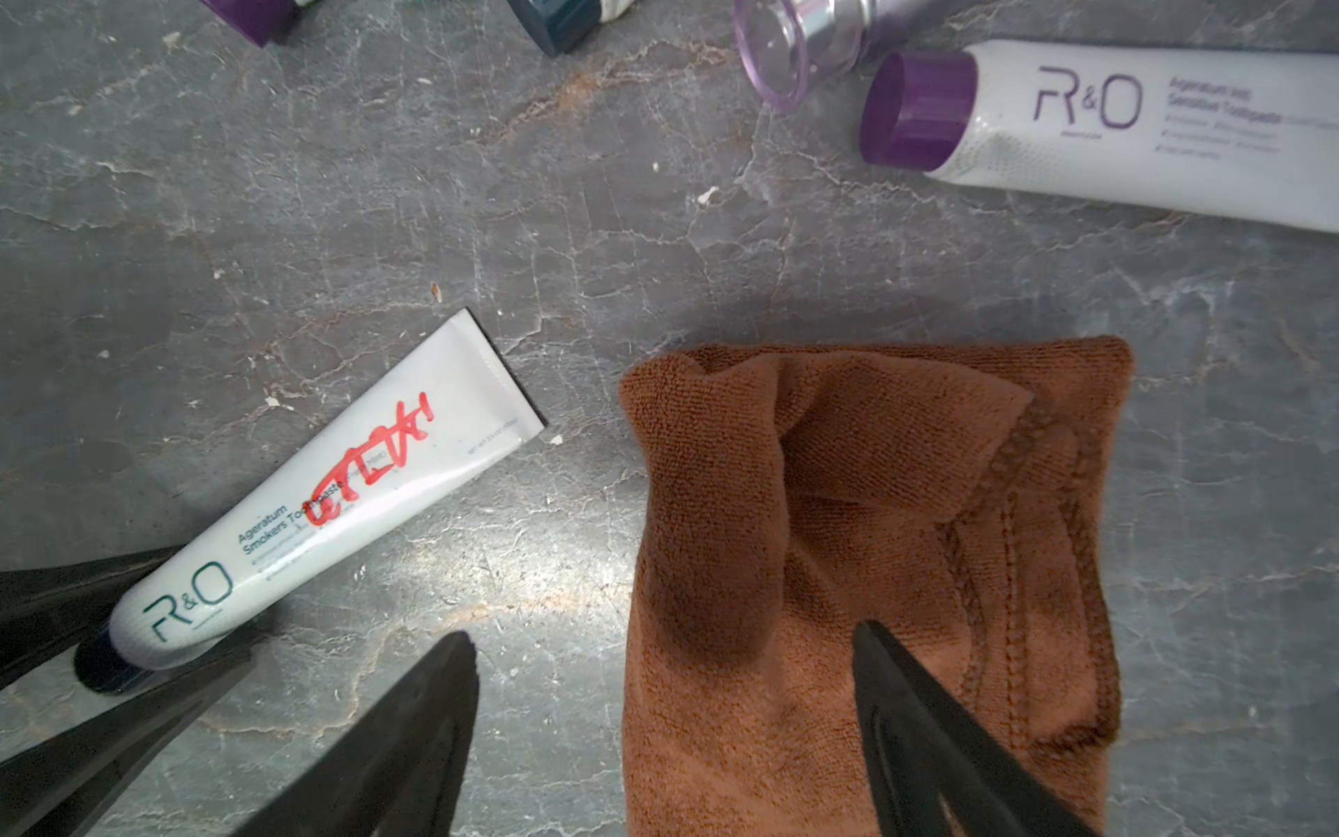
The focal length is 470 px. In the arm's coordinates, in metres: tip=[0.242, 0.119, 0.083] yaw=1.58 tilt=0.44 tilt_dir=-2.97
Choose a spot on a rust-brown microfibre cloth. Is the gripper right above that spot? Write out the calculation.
Rust-brown microfibre cloth: at (881, 483)
Going straight down, the gripper lands at: (670, 617)
Offset right in the picture ≈ 0.054 m
Offset up in the picture ≈ 0.032 m
Picture right, in the arm's axes = (cos(yaw), sin(yaw)) = (cos(1.58), sin(1.58)) = (-0.009, 1.000)
Picture up, in the arm's axes = (-sin(yaw), cos(yaw)) = (-1.000, -0.009)
Move = offset right × picture right + offset up × picture up = 0.054 × (-0.009, 1.000) + 0.032 × (-1.000, -0.009) = (-0.032, 0.054) m
New position = tip + move = (0.242, 0.119) + (-0.032, 0.054) = (0.210, 0.173) m
Length of the move = √((-0.032)² + 0.054²) = 0.063 m
Lined up (within 0.02 m)? 0.063 ≥ 0.02, so no
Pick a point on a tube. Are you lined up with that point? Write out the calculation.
Tube: at (1206, 132)
Going straight down, the gripper lands at: (670, 617)
Offset right in the picture ≈ 0.144 m
Offset up in the picture ≈ 0.121 m
Picture right, in the arm's axes = (cos(yaw), sin(yaw)) = (cos(1.58), sin(1.58)) = (-0.009, 1.000)
Picture up, in the arm's axes = (-sin(yaw), cos(yaw)) = (-1.000, -0.009)
Move = offset right × picture right + offset up × picture up = 0.144 × (-0.009, 1.000) + 0.121 × (-1.000, -0.009) = (-0.122, 0.143) m
New position = tip + move = (0.242, 0.119) + (-0.122, 0.143) = (0.120, 0.262) m
Length of the move = √((-0.122)² + 0.143²) = 0.188 m
Lined up (within 0.02 m)? 0.188 ≥ 0.02, so no
